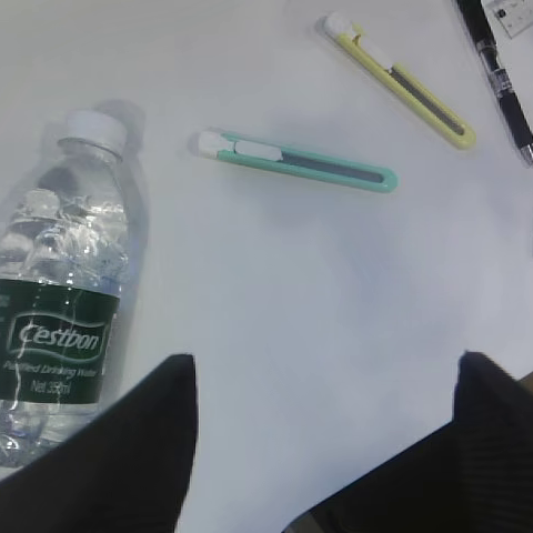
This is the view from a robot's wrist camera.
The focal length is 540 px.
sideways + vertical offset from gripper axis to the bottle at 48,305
The sideways and vertical offset from the gripper's axis to the bottle at 48,305 is 12.8 centimeters to the left and 4.4 centimeters down.
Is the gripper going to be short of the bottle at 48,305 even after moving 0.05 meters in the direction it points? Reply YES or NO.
YES
